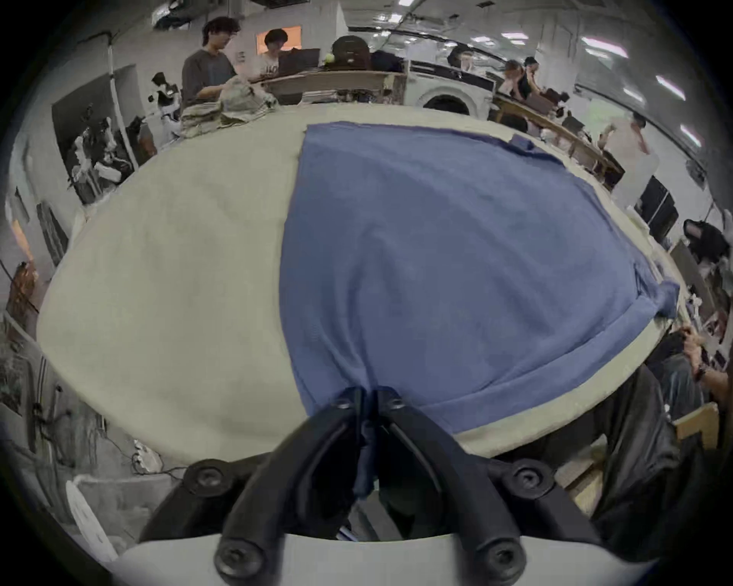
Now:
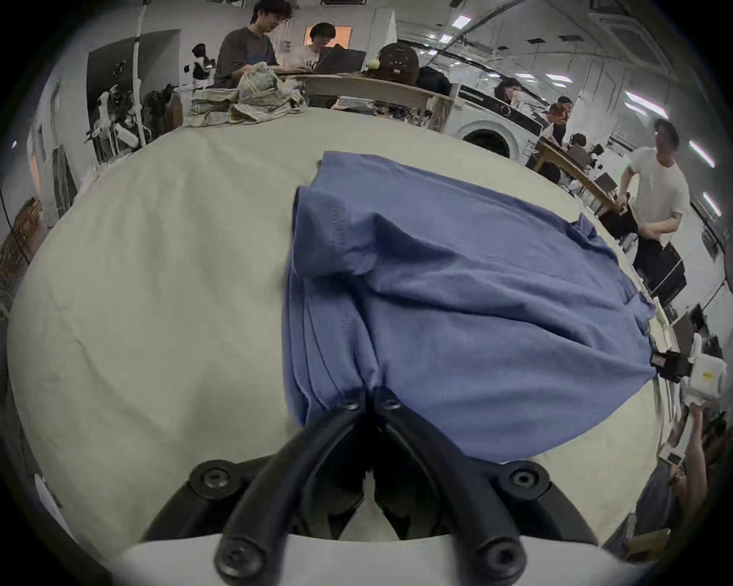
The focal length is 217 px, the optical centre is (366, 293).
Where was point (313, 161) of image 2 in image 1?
[300, 133]
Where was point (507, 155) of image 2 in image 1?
[468, 113]
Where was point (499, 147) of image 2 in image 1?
[459, 108]
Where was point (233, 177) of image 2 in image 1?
[248, 149]
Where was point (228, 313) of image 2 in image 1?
[270, 188]
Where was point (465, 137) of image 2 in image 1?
[426, 105]
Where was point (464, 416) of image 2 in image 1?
[421, 225]
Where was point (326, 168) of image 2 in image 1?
[310, 133]
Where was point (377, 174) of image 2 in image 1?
[344, 130]
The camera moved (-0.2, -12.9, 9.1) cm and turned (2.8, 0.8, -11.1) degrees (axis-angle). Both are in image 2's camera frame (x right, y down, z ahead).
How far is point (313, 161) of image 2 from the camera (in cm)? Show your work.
Same point in image 1: (300, 133)
Lens distortion: too large to triangulate
Estimated depth ≈ 23.6 cm
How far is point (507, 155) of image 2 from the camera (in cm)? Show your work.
Same point in image 1: (468, 113)
Lens distortion: too large to triangulate
Estimated depth ≈ 98.1 cm
